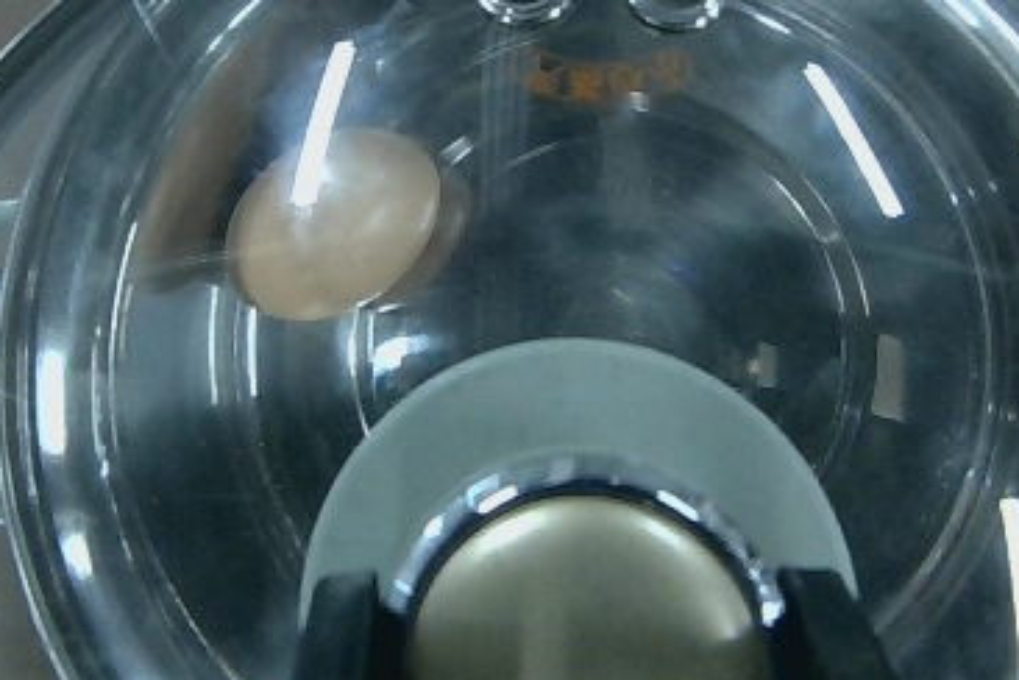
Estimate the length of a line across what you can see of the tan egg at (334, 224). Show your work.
True span ≈ 5.4 cm
Edges: (231, 269), (441, 179)
Apparent span = √((441 - 231)² + (269 - 179)²) = 228 px
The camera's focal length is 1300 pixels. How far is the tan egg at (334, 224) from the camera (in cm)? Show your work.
Distance from the camera = focal length · true span / apparent span = 1300 · 5.4 / 228 = 30.8 cm
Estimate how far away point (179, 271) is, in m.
0.282
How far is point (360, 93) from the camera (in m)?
0.286
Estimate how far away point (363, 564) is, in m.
0.167
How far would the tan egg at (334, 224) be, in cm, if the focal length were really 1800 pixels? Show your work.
Distance from the camera = focal length · true span / apparent span = 1800 · 5.4 / 228 = 42.6 cm
